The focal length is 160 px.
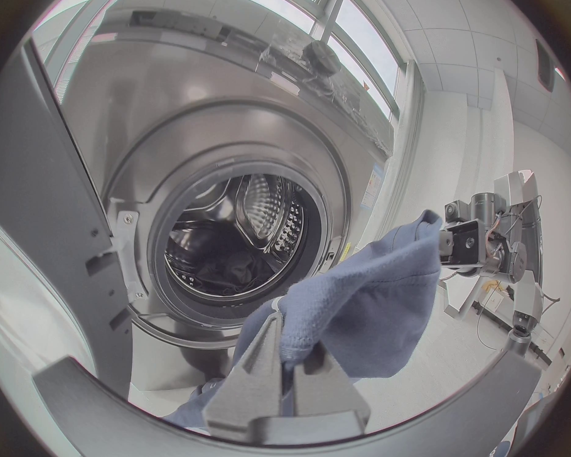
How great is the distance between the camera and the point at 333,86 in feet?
0.61

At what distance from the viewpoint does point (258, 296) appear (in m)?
0.37

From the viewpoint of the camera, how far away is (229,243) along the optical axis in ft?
1.69

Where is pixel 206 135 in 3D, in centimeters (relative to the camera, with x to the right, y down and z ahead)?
(-8.8, -10.4, 15.0)

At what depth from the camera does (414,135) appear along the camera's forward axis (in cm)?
153.9

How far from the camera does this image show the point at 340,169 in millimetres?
278

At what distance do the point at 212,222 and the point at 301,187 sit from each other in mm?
333

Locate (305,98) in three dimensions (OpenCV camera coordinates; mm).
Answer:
(28, -179, 181)

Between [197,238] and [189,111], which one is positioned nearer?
[189,111]

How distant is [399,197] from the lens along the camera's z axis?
1.81 metres

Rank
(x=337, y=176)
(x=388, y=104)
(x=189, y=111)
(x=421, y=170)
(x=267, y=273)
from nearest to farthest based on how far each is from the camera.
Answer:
(x=189, y=111) → (x=337, y=176) → (x=267, y=273) → (x=388, y=104) → (x=421, y=170)

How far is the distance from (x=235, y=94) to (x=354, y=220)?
0.34 metres

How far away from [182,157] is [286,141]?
5.38 inches

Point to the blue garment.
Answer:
(364,308)

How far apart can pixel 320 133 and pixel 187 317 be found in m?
0.37

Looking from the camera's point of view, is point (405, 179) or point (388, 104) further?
point (405, 179)

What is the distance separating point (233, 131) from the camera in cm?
16.5

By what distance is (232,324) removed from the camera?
28.2cm
